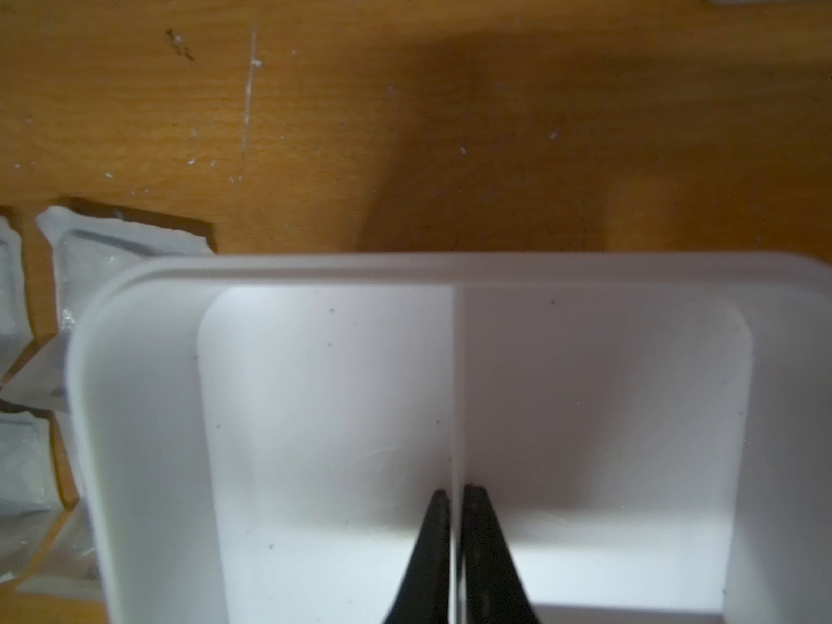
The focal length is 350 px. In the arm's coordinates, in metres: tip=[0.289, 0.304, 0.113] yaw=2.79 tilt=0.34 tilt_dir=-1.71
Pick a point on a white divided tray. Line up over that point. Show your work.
White divided tray: pixel (667, 404)
Going straight down, the gripper lands at: (452, 508)
Error right in the image ≈ 0.054 m
Error up in the image ≈ 0.029 m
Image right, in the arm's axes = (cos(yaw), sin(yaw)) = (cos(2.79), sin(2.79)) = (-0.939, 0.344)
Image up, in the arm's axes = (-sin(yaw), cos(yaw)) = (-0.344, -0.939)
Move = error right * image right + error up * image up = 0.054 * (-0.939, 0.344) + 0.029 * (-0.344, -0.939) = (-0.061, -0.009) m
New position = tip + move = (0.289, 0.304) + (-0.061, -0.009) = (0.228, 0.295) m
Length of the move = sqrt((-0.061)^2 + (-0.009)^2) = 0.062 m
Lined up before the move (within 0.02 m)? 0.062 >= 0.02, so no
